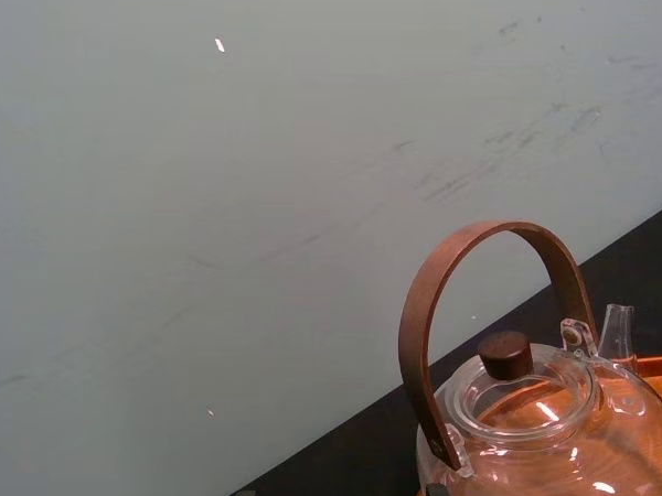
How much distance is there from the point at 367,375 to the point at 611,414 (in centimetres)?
27.0

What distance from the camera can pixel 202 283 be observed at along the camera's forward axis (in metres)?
0.39

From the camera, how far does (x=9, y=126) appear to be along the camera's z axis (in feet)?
1.09

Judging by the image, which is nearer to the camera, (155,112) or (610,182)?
(155,112)

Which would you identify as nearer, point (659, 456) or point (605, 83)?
point (659, 456)

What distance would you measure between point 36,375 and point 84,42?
27.6 cm

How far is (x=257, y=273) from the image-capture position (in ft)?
1.30

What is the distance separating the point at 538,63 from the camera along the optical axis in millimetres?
427

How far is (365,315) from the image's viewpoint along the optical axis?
43.0 cm

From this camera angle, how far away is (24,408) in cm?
37.3

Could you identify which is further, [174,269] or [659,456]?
[174,269]

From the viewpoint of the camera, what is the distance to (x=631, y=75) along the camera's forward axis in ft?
1.50

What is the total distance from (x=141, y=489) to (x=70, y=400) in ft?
0.37

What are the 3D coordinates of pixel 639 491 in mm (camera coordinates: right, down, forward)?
(125, 99, 176)

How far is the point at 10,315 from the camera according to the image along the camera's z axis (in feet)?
1.17

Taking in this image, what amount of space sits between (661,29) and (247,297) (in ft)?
1.67

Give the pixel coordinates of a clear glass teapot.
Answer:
(538, 420)

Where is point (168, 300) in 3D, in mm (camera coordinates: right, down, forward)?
(-142, 46, 384)
